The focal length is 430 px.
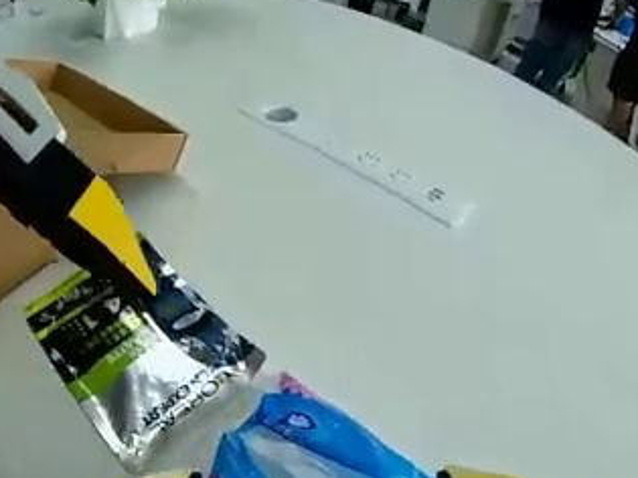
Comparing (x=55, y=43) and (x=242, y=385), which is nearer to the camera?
(x=242, y=385)

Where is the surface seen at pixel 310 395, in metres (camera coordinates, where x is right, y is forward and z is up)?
(-0.004, 0.221, -0.085)

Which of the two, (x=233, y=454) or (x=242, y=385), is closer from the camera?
(x=233, y=454)

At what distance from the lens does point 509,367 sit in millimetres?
301

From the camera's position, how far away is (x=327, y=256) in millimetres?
357

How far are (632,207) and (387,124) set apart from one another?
40.7 cm

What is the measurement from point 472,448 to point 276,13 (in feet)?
3.057

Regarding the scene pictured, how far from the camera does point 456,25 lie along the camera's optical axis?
2666mm

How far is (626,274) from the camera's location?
0.413m

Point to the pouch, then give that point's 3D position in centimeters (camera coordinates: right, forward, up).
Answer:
(140,363), at (-12.0, 26.0, -8.1)

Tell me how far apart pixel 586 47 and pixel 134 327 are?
2785 millimetres

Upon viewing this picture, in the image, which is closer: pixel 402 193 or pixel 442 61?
pixel 402 193

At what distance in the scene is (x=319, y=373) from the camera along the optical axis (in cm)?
27.8

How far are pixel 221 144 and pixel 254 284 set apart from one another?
0.199 m

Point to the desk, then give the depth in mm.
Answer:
(541, 296), 362 mm

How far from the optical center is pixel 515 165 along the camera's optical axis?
0.530 m

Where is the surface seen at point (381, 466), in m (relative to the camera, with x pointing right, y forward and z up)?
(0.031, 0.185, -0.110)

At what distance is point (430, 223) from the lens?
0.408 meters

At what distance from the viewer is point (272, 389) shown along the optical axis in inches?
10.34
